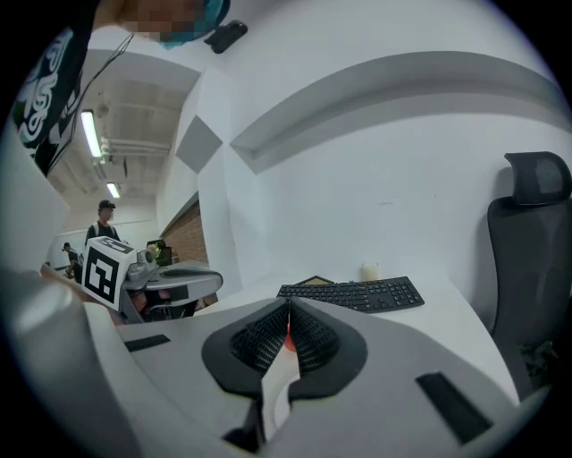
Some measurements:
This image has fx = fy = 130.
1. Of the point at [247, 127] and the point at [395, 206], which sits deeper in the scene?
Looks like the point at [247, 127].
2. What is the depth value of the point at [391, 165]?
Maybe 38.6 centimetres.
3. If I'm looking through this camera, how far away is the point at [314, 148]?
The camera is 53.8 centimetres from the point at [314, 148].
